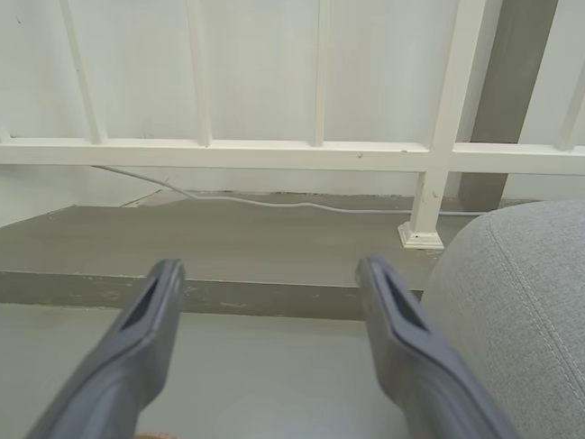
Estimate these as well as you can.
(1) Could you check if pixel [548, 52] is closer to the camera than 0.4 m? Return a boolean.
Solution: false
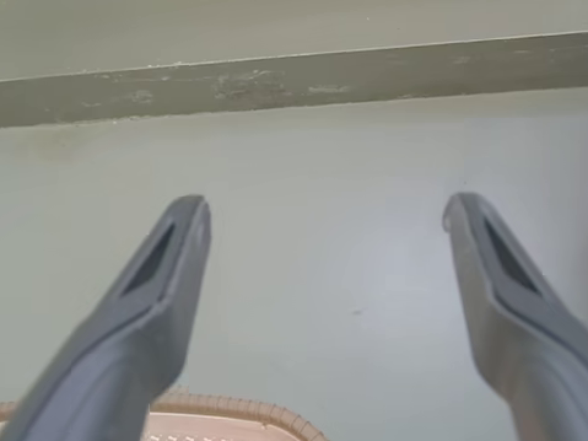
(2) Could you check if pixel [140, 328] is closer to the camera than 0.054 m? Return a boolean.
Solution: false
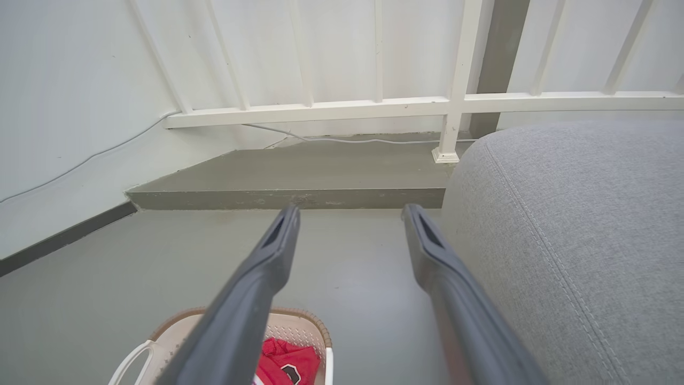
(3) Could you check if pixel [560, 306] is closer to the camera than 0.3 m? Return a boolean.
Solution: true
